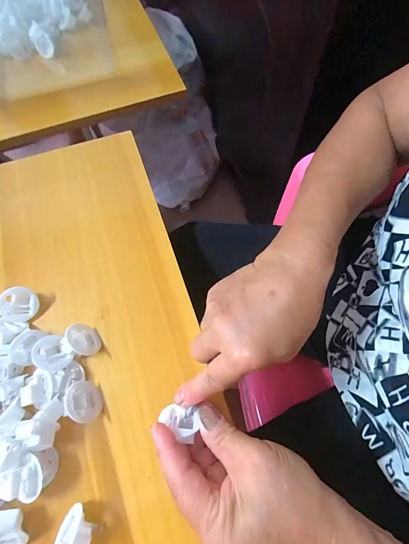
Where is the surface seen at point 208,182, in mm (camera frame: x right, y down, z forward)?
(11, -274, 911)

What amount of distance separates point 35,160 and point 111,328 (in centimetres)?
25.1

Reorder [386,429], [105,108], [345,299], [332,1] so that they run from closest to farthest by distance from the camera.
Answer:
[386,429]
[345,299]
[105,108]
[332,1]

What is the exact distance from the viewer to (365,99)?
0.917 ft

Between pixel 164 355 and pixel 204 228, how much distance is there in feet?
0.60

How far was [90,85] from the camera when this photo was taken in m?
0.43

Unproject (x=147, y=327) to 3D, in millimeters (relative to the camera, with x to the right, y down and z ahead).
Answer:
(-55, 53, 286)

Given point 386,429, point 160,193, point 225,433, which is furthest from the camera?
point 160,193

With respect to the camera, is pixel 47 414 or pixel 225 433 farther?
pixel 47 414

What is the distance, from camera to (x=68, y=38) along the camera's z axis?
49.0 cm

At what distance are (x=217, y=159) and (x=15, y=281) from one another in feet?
2.37

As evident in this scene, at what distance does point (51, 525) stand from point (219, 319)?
198 mm

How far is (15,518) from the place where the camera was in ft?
0.69

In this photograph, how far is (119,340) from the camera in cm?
28.0

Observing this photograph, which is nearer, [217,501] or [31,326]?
[217,501]

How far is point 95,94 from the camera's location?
42.5 cm

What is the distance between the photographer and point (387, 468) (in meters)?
0.26

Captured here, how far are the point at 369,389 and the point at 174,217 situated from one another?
0.74m

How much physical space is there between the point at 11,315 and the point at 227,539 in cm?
25.0

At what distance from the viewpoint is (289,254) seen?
21.9 cm

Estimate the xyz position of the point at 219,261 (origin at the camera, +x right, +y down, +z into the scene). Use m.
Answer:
(0.019, -0.013, 0.380)

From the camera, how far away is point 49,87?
0.49 meters

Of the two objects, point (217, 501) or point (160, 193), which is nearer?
point (217, 501)
